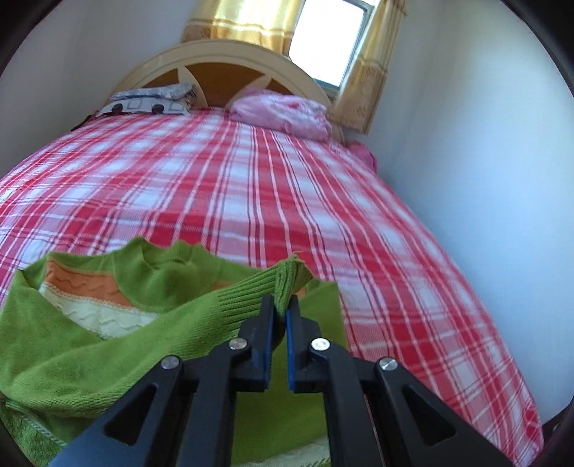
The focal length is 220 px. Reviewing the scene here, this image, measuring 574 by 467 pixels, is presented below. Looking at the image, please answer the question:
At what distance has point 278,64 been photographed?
109.3 cm

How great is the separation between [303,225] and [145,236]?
0.255 metres

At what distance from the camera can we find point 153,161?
17.53 inches

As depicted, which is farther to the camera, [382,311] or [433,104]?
[433,104]

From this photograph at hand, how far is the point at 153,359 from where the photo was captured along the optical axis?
0.133 meters

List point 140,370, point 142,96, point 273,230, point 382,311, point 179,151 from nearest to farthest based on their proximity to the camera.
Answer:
point 140,370, point 382,311, point 273,230, point 179,151, point 142,96

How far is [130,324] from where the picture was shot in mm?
165

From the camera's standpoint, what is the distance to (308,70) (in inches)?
49.40

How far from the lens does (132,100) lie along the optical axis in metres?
0.846

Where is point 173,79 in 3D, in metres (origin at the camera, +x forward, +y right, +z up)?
(1.049, -0.721, 1.118)

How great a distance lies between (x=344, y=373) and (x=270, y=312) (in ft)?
0.169

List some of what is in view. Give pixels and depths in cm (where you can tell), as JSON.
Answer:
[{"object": "white wall", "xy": [484, 179]}, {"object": "pink pillow", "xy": [283, 110], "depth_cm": 101.5}, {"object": "neckline", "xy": [158, 266], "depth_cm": 21.8}, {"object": "cream headboard", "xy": [222, 60], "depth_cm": 103.1}, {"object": "patterned pillow", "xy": [150, 100], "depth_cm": 88.7}]

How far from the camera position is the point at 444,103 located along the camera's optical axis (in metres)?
1.098

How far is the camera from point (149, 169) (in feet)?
1.340

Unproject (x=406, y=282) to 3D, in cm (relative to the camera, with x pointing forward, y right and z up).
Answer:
(33.5, 22.1, -6.5)

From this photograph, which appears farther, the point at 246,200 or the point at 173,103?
the point at 173,103

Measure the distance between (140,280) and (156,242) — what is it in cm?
7.2

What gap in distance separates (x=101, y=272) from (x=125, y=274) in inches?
1.36
